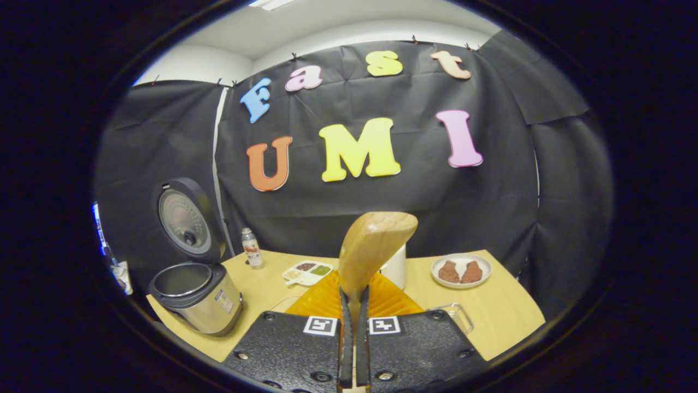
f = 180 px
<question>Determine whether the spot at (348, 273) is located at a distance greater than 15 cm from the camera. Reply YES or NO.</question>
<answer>NO</answer>
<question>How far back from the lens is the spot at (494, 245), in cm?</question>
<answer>61.8</answer>
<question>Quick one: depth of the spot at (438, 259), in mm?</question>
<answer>539</answer>
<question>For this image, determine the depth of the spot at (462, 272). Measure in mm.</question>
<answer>440</answer>
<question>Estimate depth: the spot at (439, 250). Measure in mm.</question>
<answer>696</answer>
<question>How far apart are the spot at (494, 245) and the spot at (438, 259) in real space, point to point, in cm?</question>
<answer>40.4</answer>
